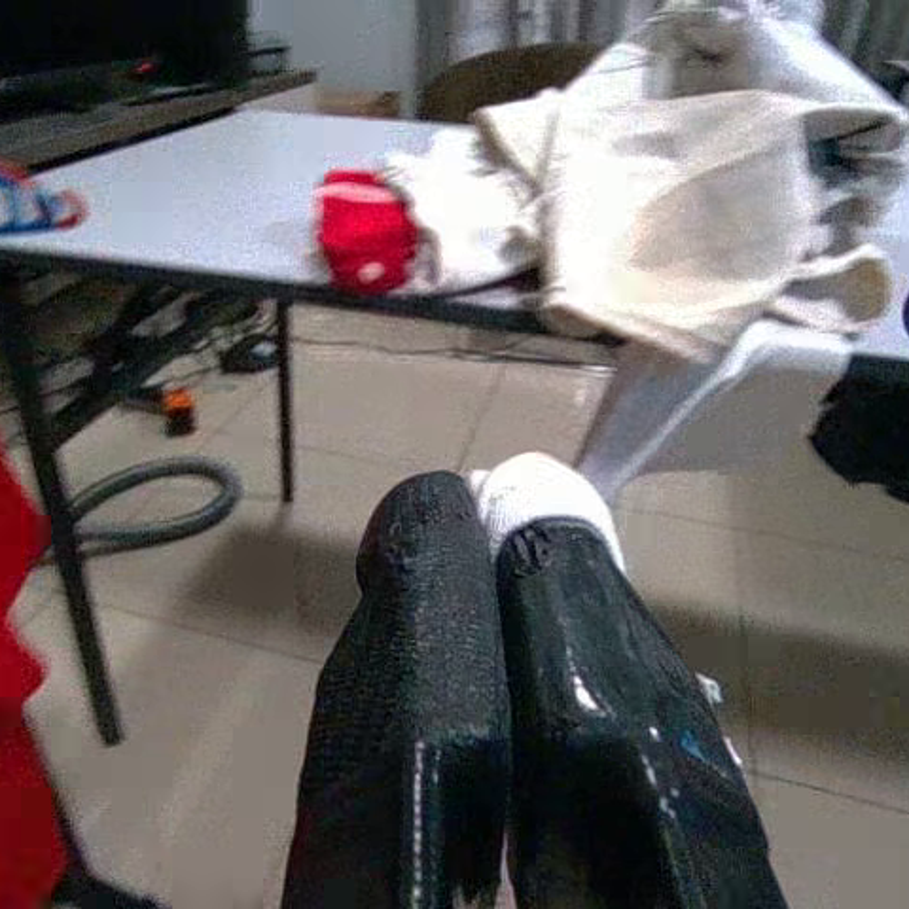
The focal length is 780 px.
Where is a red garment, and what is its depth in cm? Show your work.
Position in the image: (366, 228)
Endpoints: (319, 231), (417, 231)
Size in pixels = 417 - 319 = 98 px
Real size: about 6.4 cm
Distance = focal length * real size / size in pixels = 780 * 6.4 / 98 = 50.9 cm
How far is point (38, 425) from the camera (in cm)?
75.5
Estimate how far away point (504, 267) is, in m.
0.509
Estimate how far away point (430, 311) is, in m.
0.513
